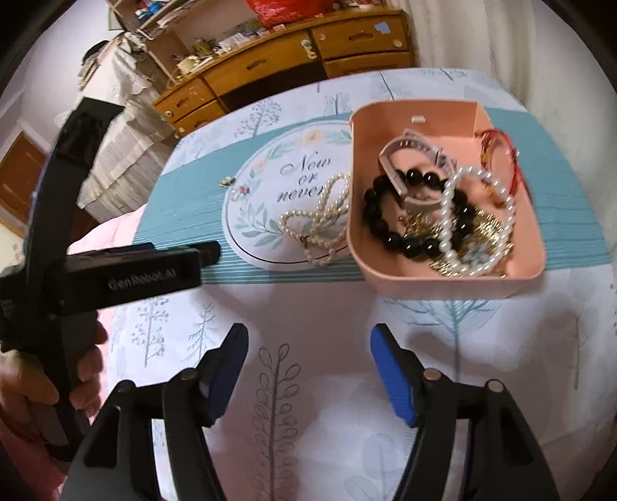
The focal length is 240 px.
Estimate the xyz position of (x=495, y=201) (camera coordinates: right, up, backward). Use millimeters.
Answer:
(159, 55, -150)

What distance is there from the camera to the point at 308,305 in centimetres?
17.9

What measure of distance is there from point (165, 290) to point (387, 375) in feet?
0.369

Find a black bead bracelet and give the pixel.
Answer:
(386, 227)

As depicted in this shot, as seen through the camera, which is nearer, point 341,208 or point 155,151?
point 341,208

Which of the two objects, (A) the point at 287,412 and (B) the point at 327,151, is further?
(B) the point at 327,151

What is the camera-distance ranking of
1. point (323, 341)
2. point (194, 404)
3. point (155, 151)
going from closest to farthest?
point (194, 404) < point (323, 341) < point (155, 151)

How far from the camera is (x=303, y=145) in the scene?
25.8 cm

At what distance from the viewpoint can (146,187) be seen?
1.235 meters

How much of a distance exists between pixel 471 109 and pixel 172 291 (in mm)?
284

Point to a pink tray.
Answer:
(524, 241)

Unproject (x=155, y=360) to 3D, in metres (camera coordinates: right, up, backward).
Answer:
(-0.178, -0.110, -0.215)

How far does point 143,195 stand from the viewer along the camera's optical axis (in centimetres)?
129.1

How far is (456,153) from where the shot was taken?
18.1 cm

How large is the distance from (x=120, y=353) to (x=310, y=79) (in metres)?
1.047

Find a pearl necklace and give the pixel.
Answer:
(320, 224)

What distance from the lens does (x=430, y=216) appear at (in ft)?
0.532

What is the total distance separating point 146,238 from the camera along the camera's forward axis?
316mm

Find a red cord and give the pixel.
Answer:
(501, 150)

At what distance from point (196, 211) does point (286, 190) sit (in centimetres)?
13.6

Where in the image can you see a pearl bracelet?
(455, 216)

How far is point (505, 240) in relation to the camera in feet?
0.411
